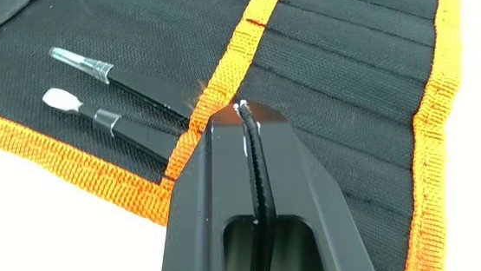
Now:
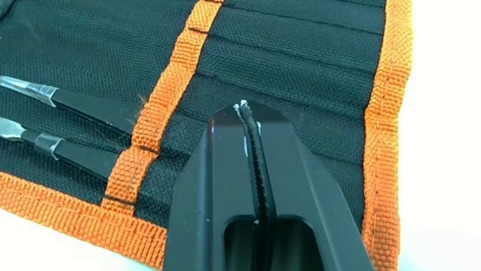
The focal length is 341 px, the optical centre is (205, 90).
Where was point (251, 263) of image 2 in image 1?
on the gripper
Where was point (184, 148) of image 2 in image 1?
hidden
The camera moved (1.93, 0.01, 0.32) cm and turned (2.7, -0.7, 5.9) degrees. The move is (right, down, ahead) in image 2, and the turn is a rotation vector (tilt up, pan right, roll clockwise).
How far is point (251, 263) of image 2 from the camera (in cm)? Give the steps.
Match in image 1: it moves with the camera, so can't triangulate
Depth ~ 6.0 cm
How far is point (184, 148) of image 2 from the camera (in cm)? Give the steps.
Match in image 1: hidden, so can't triangulate
Depth ~ 10.1 cm
